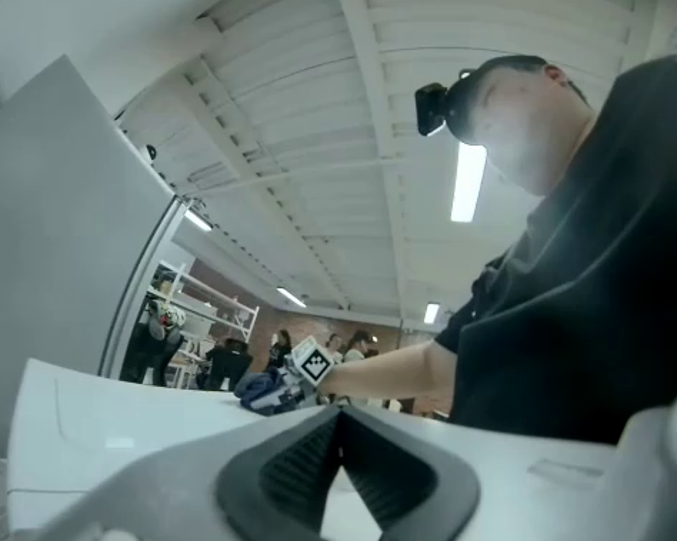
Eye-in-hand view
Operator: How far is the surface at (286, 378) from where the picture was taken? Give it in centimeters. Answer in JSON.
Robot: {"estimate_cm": 40.6}
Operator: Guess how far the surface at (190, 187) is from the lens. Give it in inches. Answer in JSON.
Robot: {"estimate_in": 108.8}
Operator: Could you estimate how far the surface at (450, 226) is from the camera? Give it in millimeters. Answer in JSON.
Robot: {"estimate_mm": 2471}
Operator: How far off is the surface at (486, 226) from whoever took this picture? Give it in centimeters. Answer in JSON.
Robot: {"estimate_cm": 229.0}
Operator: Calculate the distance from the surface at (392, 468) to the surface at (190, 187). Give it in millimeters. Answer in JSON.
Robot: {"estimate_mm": 3732}
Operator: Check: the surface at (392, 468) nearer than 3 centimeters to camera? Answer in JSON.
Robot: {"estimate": false}
